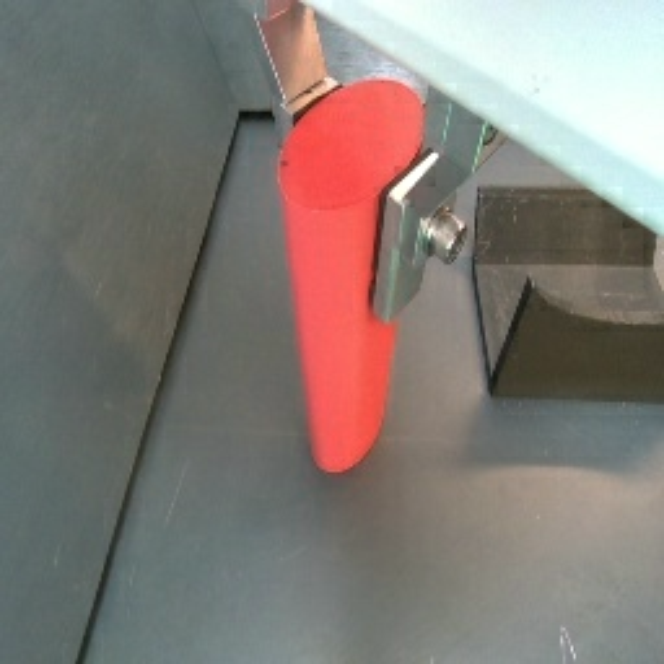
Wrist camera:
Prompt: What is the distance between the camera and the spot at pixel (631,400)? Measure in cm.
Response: 23.8 centimetres.

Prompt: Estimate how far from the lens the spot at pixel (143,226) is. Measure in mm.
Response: 283 millimetres.

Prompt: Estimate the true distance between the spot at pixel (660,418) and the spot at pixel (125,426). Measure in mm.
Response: 312 millimetres.

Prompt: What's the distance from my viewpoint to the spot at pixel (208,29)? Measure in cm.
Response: 39.0 centimetres.

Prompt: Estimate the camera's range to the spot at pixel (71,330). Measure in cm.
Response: 23.0 centimetres.

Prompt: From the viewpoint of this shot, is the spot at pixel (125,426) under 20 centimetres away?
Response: Nope.

